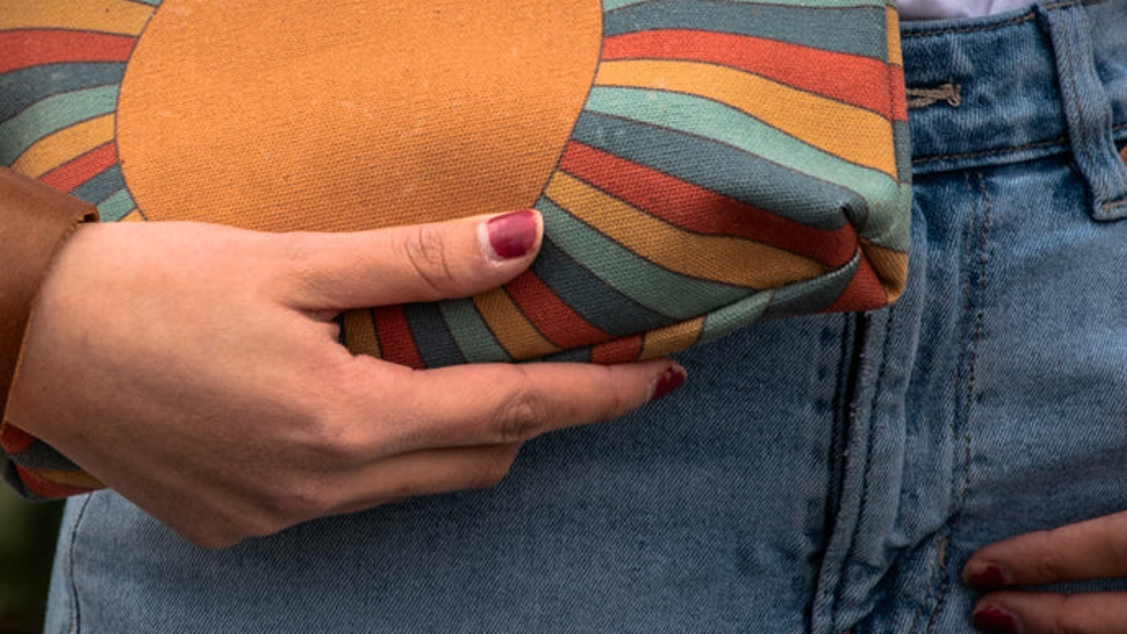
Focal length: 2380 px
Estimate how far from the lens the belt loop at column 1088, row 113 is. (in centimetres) 61.1 centimetres
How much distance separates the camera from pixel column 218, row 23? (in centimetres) 62.6 centimetres
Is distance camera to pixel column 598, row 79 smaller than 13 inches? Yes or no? no
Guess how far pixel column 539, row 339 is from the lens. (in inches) 22.7 inches
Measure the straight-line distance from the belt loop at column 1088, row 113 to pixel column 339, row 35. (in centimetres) 19.3 centimetres
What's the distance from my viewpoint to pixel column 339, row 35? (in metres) 0.608 metres
